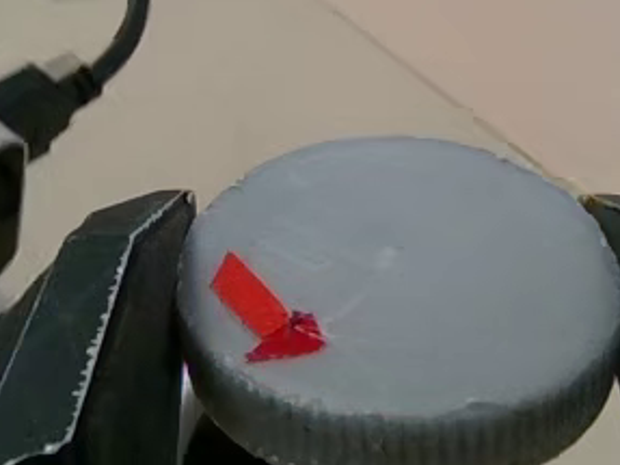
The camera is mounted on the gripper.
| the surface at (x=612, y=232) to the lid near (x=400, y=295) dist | 2.7 centimeters |
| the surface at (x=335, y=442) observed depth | 7.7 centimeters |
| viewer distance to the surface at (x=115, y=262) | 7.8 centimeters |
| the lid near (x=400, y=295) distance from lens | 8.7 centimeters |
